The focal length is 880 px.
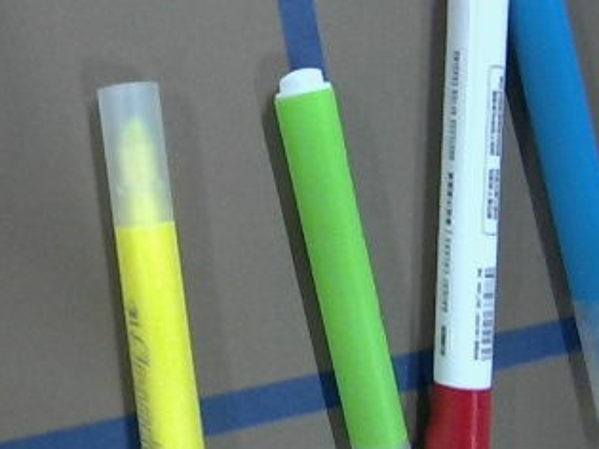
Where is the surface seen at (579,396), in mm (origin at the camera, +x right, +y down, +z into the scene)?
(78, 48, 268)

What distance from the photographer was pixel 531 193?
261 millimetres

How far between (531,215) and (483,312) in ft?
0.119

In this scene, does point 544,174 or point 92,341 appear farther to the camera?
point 544,174

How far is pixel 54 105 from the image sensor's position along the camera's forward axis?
21.7 cm

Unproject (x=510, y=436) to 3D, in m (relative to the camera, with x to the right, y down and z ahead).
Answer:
(0.058, 0.059, 0.262)

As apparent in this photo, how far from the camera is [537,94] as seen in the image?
0.250 meters

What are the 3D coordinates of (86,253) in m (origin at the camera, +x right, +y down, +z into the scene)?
(-0.054, 0.008, 0.221)

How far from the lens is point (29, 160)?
0.215 meters

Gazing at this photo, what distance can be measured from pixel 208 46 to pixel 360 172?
0.054m

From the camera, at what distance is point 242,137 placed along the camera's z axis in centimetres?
23.3

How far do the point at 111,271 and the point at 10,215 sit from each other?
0.096 feet

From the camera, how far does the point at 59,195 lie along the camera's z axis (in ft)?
0.717

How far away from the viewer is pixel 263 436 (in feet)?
0.786

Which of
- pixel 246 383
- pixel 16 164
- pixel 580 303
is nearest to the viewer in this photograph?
pixel 16 164

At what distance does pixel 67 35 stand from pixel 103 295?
67 millimetres

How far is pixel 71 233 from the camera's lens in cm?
22.0

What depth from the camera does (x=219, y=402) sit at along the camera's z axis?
235mm

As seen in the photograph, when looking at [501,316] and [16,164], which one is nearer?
[16,164]

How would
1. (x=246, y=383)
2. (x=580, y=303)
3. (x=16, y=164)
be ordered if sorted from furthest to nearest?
(x=580, y=303) → (x=246, y=383) → (x=16, y=164)

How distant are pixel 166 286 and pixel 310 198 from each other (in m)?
0.044
